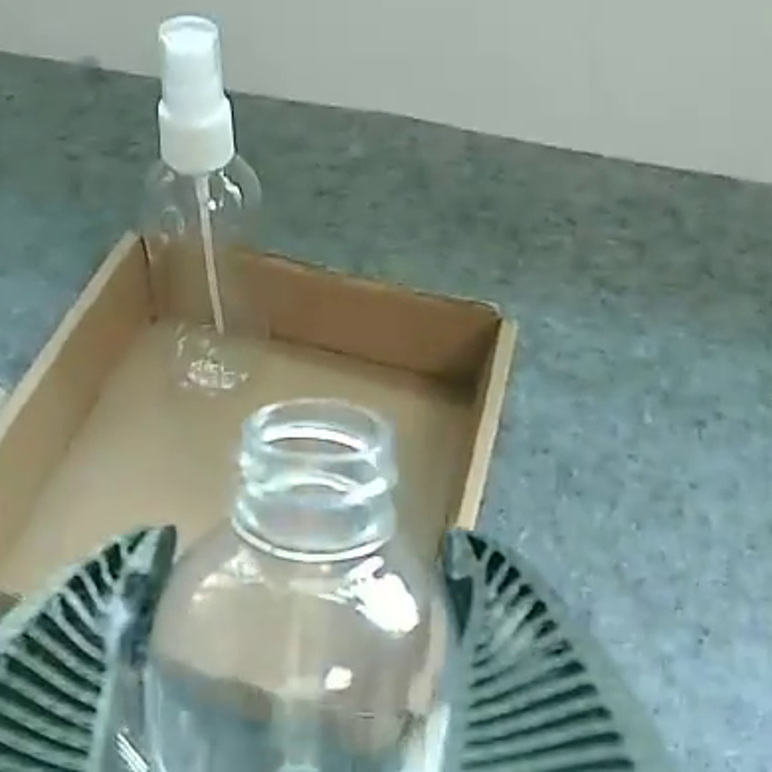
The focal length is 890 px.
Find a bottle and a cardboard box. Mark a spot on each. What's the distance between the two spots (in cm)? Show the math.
Bottle: pixel (200, 189), depth ≈ 27.9 cm
Cardboard box: pixel (99, 450), depth ≈ 32.6 cm
Offset across the image ≈ 9.6 cm
Depth offset = 32.6 - 27.9 = 4.7 cm
Straight-line distance = √(offset across the image² + depth offset²) = √(9.6² + 4.7²) = 10.7 cm
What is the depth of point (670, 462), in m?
0.33
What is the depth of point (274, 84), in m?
0.47
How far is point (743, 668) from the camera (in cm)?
28.1
